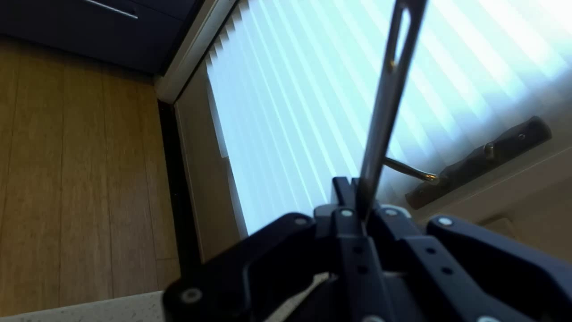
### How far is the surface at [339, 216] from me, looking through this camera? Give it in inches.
Roughly 4.9 in from the viewpoint.

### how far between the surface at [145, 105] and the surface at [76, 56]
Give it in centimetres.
32.8 cm

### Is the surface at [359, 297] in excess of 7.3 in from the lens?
Nope

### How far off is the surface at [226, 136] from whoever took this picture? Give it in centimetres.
Depth: 112.6 cm.

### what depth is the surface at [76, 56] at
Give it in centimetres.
136.9 cm.

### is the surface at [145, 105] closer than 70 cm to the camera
Nope

